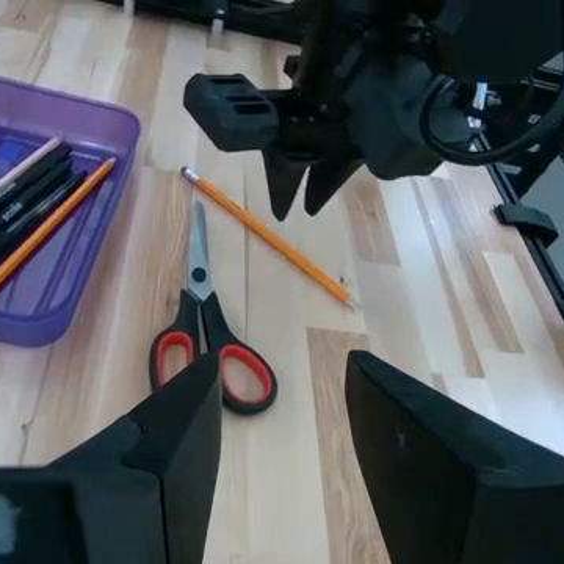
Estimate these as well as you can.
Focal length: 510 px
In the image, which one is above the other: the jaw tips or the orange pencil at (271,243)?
The orange pencil at (271,243) appears above the jaw tips in the image.

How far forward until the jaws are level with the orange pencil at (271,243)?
About 29.2 cm along the axis.

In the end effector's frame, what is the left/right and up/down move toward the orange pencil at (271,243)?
Go 1.1 cm to the right and 4.9 cm down.

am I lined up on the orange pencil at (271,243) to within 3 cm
No.

